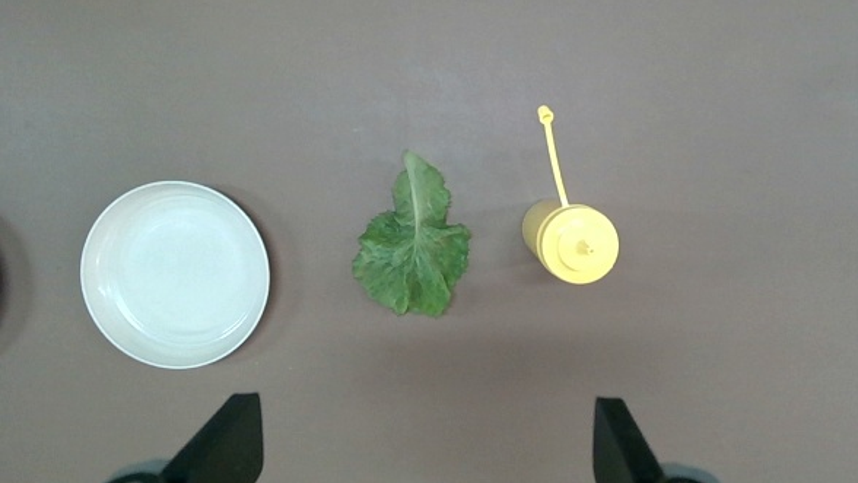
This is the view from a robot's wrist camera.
Setting something down next to the yellow squeeze bottle at pixel (575,241) but not between the lettuce leaf and the yellow squeeze bottle at pixel (575,241), which side of the yellow squeeze bottle at pixel (575,241) should it go, left or right?
right

To carry something from the lettuce leaf over to the yellow squeeze bottle at pixel (575,241), which direction in the camera image does the arm travel, left or right?
right

